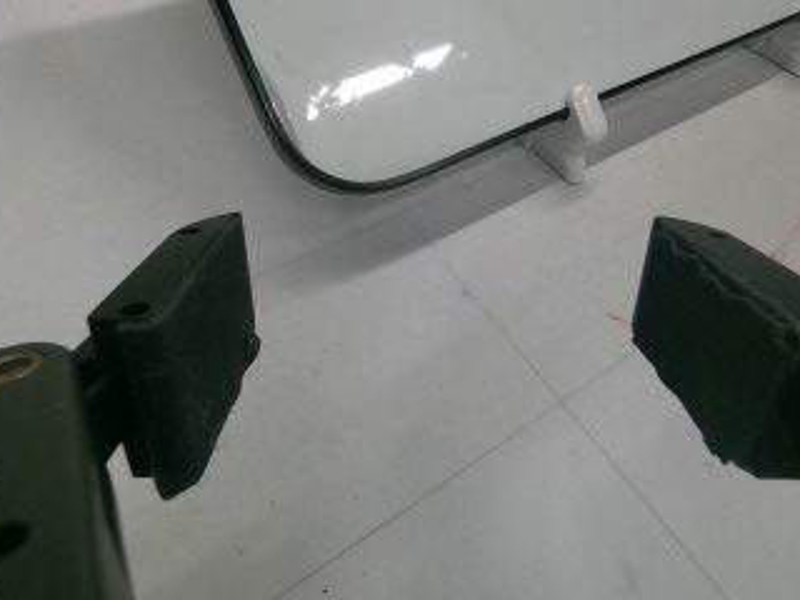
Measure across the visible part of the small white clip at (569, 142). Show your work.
True size ≈ 3.2 cm
Edges: (548, 164), (601, 111)
Size in pixels = √((601 - 548)² + (164 - 111)²) = 75 px
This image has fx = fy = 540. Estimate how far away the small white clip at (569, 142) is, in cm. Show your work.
Distance from the camera = focal length × true size / size in pixels = 540 × 3.2 / 75 = 23.0 cm
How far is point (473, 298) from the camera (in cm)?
19.3
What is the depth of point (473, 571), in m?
0.144
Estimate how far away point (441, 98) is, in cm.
18.5
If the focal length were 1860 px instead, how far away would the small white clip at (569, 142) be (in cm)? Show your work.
Distance from the camera = focal length × true size / size in pixels = 1860 × 3.2 / 75 = 79.4 cm
